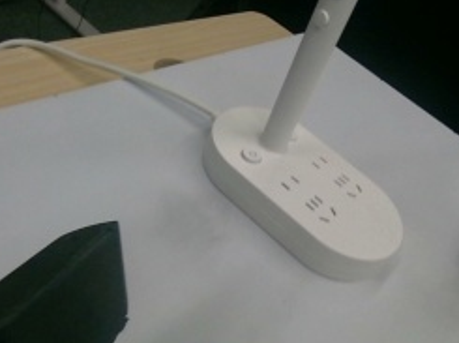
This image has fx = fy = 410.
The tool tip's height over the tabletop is 15 centimeters.
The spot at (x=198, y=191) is 0 centimeters above the tabletop.
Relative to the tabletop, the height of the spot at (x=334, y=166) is 3 centimeters.
